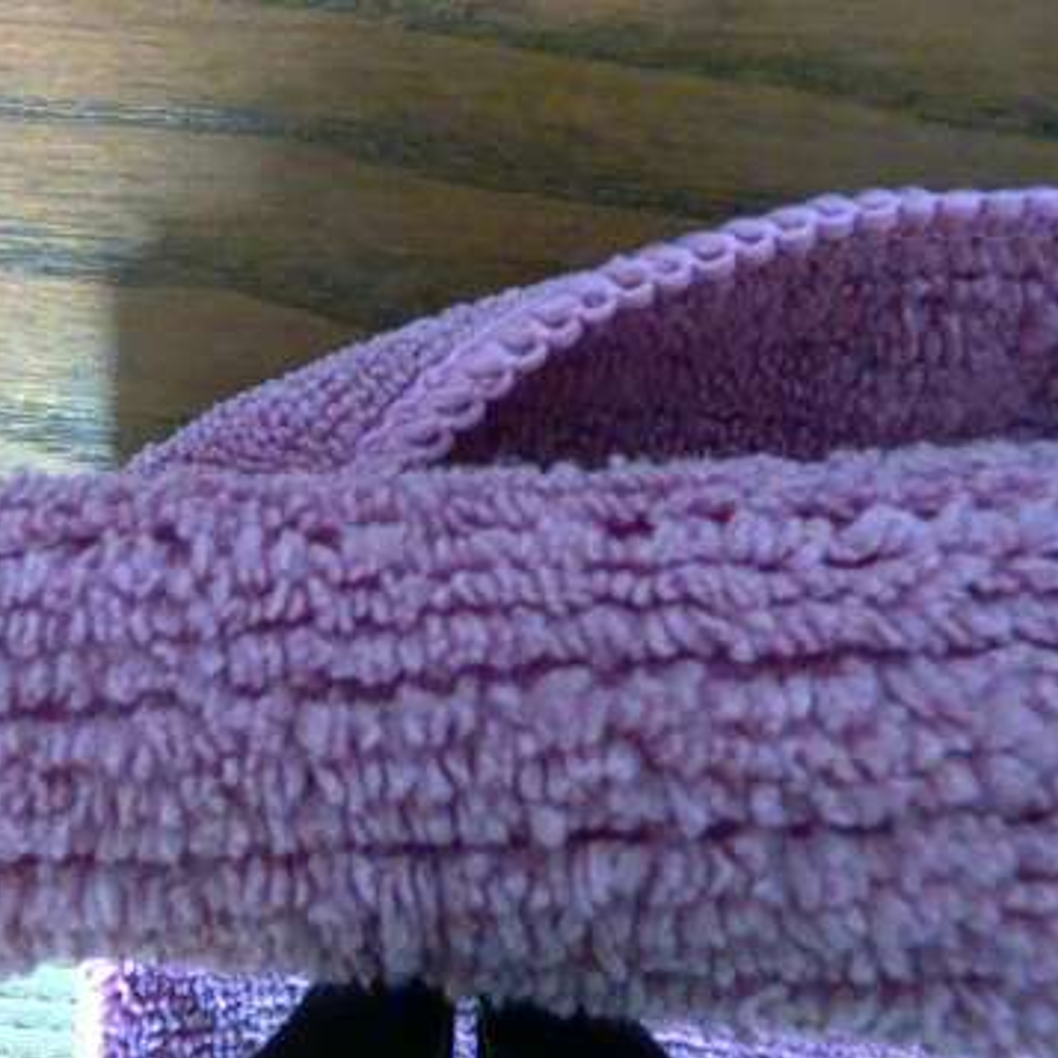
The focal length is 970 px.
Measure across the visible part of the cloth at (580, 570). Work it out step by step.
True size: about 4.6 cm
Opposite edges: (580, 274), (580, 1009)
Apparent size = 1009 - 274 = 735 px
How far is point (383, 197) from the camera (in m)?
0.075
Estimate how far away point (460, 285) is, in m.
0.077
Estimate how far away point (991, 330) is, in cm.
6.8
